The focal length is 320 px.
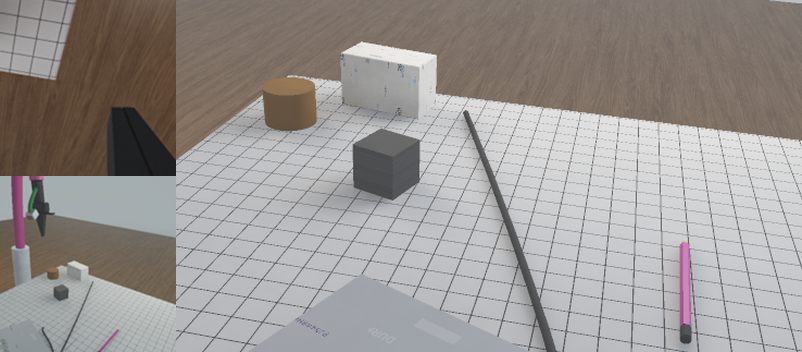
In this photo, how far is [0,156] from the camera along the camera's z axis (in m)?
1.536

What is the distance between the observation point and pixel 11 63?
29.3cm

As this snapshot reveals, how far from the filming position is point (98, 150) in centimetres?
154.2

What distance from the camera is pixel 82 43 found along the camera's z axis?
1.177 m
